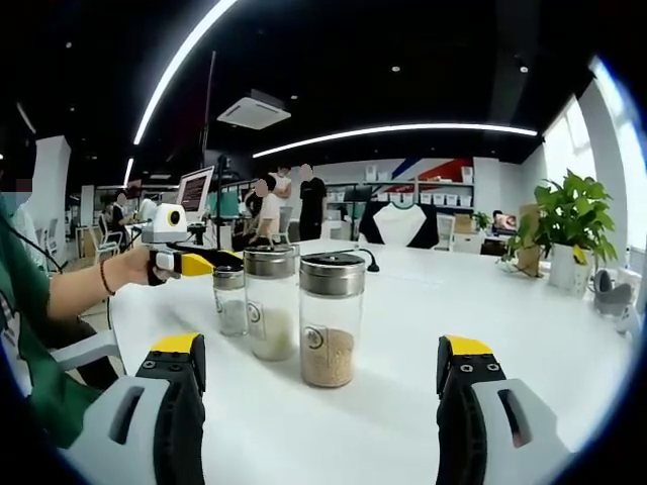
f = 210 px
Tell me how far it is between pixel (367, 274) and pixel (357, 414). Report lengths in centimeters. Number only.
44.0
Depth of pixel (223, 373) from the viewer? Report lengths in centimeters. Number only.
17.1
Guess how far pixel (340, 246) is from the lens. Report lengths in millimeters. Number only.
1058
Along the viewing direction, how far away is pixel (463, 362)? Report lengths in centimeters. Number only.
6.9
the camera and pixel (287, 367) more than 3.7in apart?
Yes.
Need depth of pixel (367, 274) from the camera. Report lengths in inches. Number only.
21.9
